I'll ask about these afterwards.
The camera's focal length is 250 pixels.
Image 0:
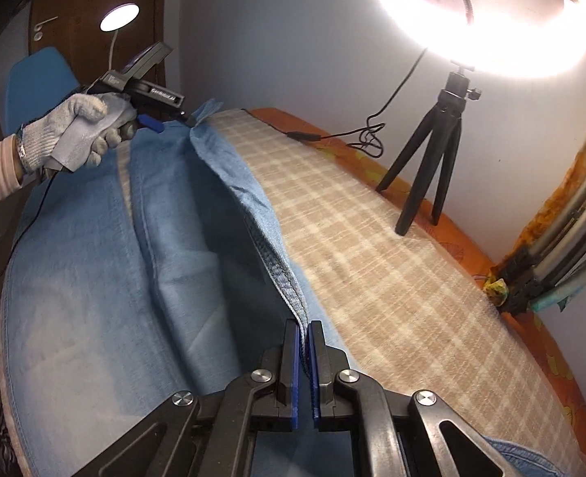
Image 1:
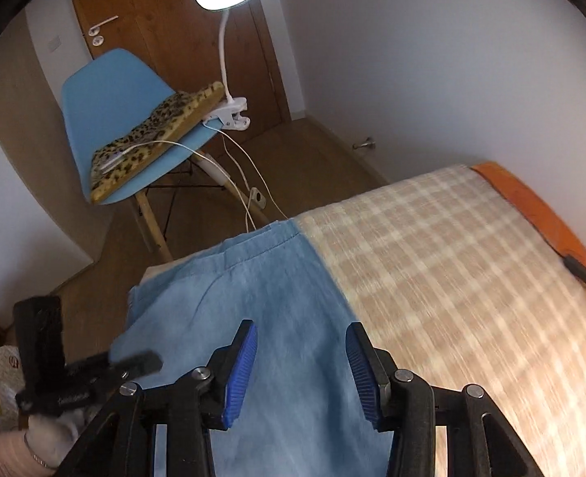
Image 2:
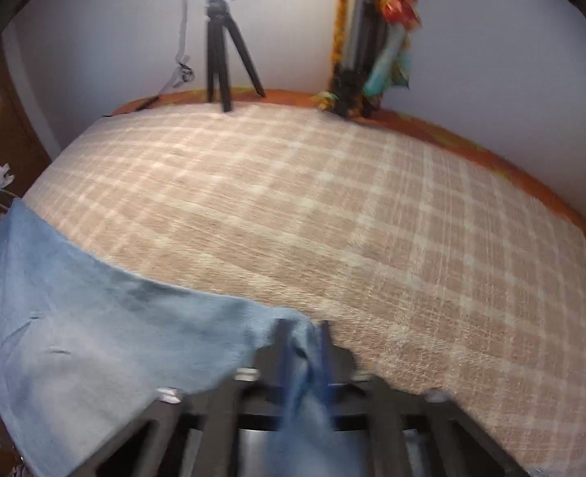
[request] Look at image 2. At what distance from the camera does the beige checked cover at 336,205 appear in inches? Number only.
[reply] 7.7
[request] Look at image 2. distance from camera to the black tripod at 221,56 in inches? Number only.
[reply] 10.8
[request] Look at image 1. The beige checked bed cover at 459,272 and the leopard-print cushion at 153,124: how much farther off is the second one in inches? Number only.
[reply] 14.5
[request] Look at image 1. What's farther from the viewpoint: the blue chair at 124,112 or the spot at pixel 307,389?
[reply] blue chair at 124,112
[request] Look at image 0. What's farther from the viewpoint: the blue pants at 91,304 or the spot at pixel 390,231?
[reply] spot at pixel 390,231
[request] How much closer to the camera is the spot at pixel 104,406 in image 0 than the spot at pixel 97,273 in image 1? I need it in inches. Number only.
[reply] 33.3
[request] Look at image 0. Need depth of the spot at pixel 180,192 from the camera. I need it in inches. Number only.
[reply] 11.1
